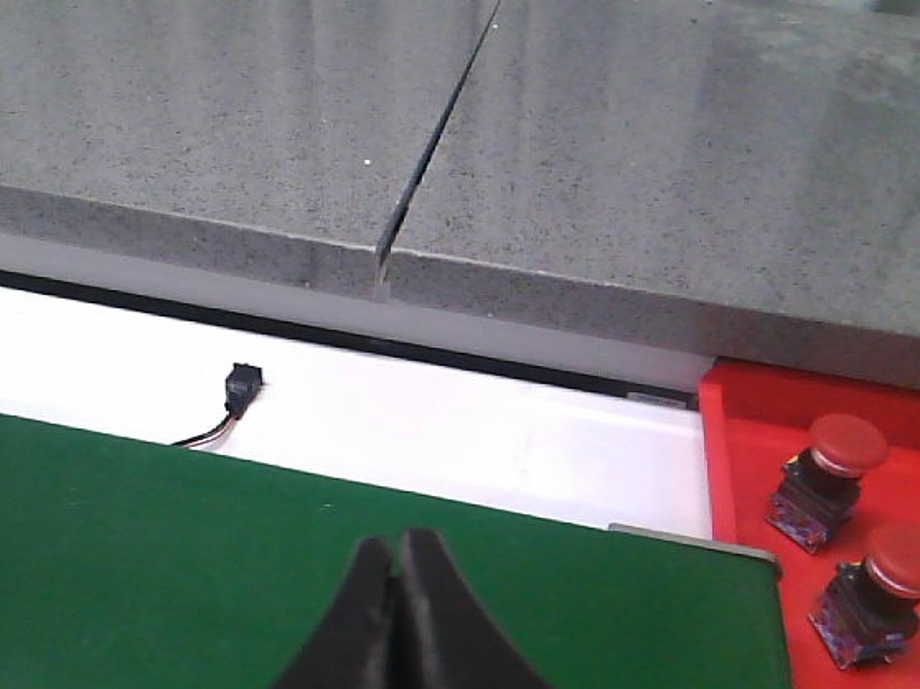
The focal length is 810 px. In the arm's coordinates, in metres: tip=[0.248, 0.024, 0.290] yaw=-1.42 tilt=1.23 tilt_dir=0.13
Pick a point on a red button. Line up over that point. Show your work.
Red button: at (848, 440)
Spot straight below the gripper: below the picture
Error right in the picture ~ 0.239 m
Error up in the picture ~ 0.234 m
Picture right, in the arm's axes = (cos(yaw), sin(yaw)) = (cos(-1.42), sin(-1.42)) = (0.150, -0.989)
Picture up, in the arm's axes = (-sin(yaw), cos(yaw)) = (0.989, 0.150)
Move = error right * picture right + error up * picture up = 0.239 * (0.150, -0.989) + 0.234 * (0.989, 0.150) = (0.267, -0.201) m
Target = tip + move = (0.248, 0.024) + (0.267, -0.201) = (0.515, -0.177) m
Length of the move = sqrt(0.267**2 + (-0.201)**2) = 0.334 m
Lined up before moving (within 0.02 m)? 0.334 >= 0.02, so no
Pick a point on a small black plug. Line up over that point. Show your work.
Small black plug: at (243, 383)
Spot straight below the gripper: below the picture
Error right in the picture ~ -0.093 m
Error up in the picture ~ 0.337 m
Picture right, in the arm's axes = (cos(yaw), sin(yaw)) = (cos(-1.42), sin(-1.42)) = (0.150, -0.989)
Picture up, in the arm's axes = (-sin(yaw), cos(yaw)) = (0.989, 0.150)
Move = error right * picture right + error up * picture up = -0.093 * (0.150, -0.989) + 0.337 * (0.989, 0.150) = (0.319, 0.143) m
Target = tip + move = (0.248, 0.024) + (0.319, 0.143) = (0.567, 0.167) m
Length of the move = sqrt(0.319**2 + 0.143**2) = 0.350 m
Lined up before moving (within 0.02 m)? 0.350 >= 0.02, so no
